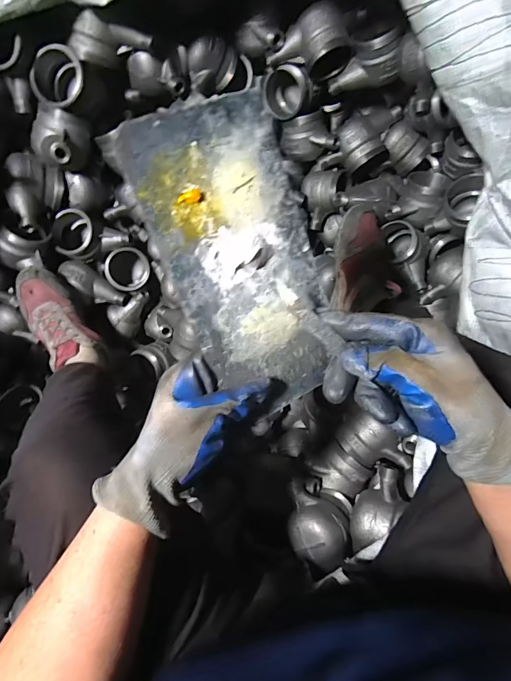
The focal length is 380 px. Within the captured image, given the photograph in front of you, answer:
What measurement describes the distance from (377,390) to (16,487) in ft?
0.951

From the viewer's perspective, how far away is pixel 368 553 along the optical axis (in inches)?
17.91

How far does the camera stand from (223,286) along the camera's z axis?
11.45 inches

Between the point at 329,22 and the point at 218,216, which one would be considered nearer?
the point at 218,216

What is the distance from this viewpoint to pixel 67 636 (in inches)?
9.65

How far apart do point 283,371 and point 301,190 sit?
1.749 feet

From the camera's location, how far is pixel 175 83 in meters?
0.573

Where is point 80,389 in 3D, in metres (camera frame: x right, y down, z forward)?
(-0.209, 0.058, 0.455)

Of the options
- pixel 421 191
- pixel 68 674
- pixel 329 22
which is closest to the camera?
pixel 68 674

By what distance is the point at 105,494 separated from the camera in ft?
0.871

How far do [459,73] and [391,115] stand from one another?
0.943 feet

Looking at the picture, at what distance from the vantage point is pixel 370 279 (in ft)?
2.154

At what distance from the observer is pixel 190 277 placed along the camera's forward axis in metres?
0.279

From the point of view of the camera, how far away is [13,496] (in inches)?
11.92

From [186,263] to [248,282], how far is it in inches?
1.99

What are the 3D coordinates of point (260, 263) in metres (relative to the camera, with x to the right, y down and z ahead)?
(0.004, -0.060, 0.298)

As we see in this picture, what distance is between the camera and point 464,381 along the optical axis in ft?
0.845

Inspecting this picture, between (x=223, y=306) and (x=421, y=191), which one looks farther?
(x=421, y=191)

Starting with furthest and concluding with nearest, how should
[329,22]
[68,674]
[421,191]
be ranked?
[421,191]
[329,22]
[68,674]

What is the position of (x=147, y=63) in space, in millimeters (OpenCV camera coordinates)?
(-162, -414, 567)

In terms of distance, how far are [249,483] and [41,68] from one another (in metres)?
0.679

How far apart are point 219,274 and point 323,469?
0.409 metres
